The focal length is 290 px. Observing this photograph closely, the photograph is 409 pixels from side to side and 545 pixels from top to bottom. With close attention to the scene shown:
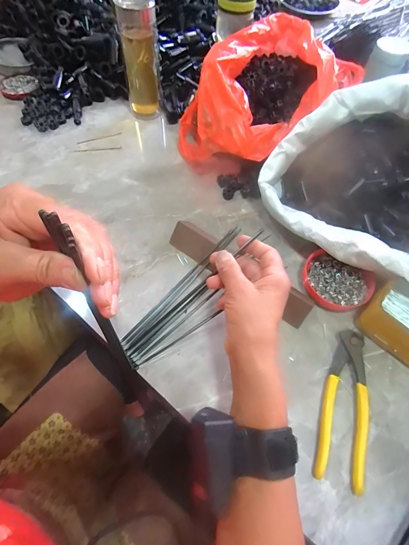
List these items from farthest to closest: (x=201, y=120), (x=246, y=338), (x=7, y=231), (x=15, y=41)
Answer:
(x=15, y=41), (x=201, y=120), (x=246, y=338), (x=7, y=231)

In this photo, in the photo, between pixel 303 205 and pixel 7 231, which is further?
pixel 303 205

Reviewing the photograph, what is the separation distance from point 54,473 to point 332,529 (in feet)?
1.208

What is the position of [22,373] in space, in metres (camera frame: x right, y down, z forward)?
(-0.439, 0.242, 0.705)

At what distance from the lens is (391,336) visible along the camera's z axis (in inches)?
14.05

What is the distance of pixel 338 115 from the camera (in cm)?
42.1

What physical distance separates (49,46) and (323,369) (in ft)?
2.608

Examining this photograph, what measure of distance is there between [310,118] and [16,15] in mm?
745

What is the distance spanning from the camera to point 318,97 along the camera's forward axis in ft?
1.553

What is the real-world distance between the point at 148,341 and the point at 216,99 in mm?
373

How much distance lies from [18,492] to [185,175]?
1.689 ft

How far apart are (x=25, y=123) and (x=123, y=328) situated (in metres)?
0.473

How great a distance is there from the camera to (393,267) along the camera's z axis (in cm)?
34.8

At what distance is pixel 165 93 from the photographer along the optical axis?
619 millimetres

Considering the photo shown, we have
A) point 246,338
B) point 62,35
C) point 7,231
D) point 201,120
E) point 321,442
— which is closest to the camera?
point 7,231

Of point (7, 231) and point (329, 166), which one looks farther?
point (329, 166)

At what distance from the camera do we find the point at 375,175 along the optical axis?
44.0cm

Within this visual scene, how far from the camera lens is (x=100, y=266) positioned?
179 mm

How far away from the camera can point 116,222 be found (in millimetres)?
455

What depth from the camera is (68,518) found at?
358 millimetres

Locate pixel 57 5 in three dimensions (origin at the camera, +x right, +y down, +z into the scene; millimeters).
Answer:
(-326, -595, 651)

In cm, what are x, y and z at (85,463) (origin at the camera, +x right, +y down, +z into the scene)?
(-18.6, 29.8, 45.7)
